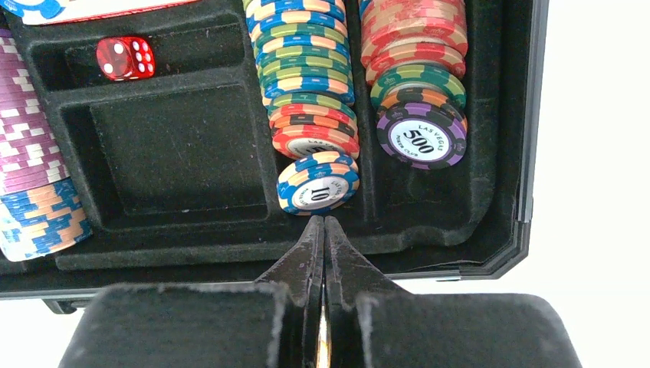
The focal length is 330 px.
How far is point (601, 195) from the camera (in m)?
0.174
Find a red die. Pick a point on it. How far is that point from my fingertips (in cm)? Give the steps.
Where the fingertips would meet: pixel (324, 221), depth ≈ 14.9 cm
Red die: pixel (125, 54), depth ≈ 14.5 cm
Ahead = object depth - fingertip depth = 14.5 - 14.9 = -0.4 cm
Right of the fingertips ≈ -8.8 cm
Down from the fingertips ≈ -7.5 cm
Distance = √(ahead² + right² + down²) = √((-0.4)² + (-8.8)² + (-7.5)²) = 11.6 cm
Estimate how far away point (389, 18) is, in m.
0.115
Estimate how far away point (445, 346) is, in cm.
3.0
